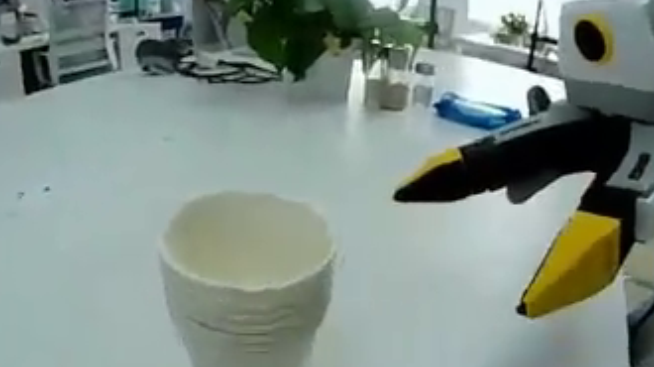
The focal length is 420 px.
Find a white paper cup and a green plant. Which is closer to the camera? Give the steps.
White paper cup: at (246, 258), depth: about 20.5 cm
Green plant: at (304, 6), depth: about 67.1 cm
Comparison: 20.5 < 67.1
Answer: white paper cup
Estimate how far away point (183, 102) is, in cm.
79.0
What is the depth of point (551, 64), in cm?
265.3
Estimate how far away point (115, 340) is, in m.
0.261
